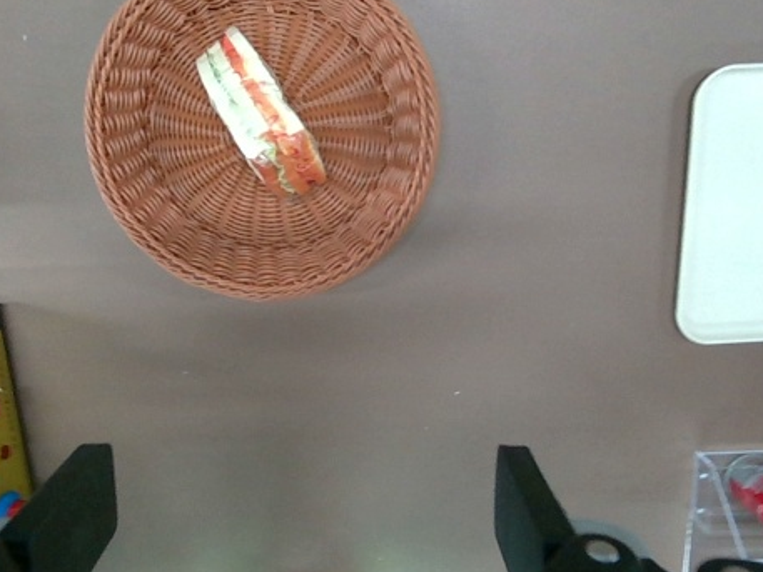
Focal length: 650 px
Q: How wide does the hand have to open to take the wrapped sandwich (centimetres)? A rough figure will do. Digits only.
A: 5
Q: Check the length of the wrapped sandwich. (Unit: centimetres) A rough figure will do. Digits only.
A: 14
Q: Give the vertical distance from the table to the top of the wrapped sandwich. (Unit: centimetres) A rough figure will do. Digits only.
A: 13
